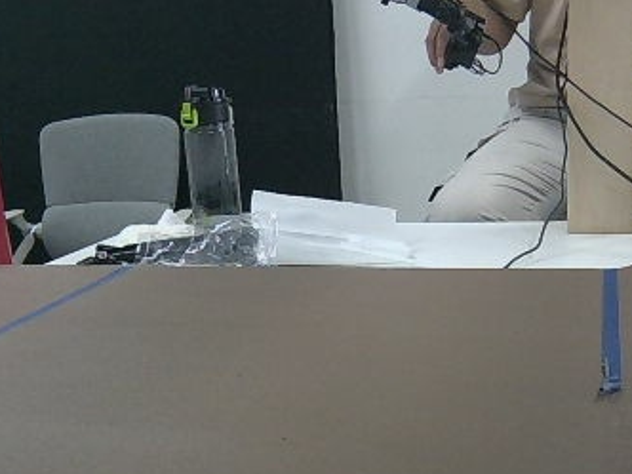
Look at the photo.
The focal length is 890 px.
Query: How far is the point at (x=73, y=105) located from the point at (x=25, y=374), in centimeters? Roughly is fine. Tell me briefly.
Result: The point at (x=73, y=105) and the point at (x=25, y=374) sit about 231 cm from each other.
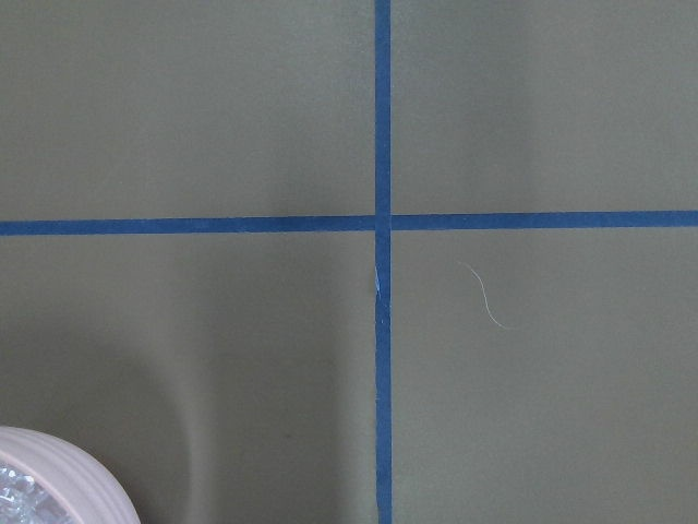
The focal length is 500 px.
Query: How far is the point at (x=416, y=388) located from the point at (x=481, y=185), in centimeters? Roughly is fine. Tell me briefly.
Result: The point at (x=416, y=388) and the point at (x=481, y=185) sit about 14 cm from each other.
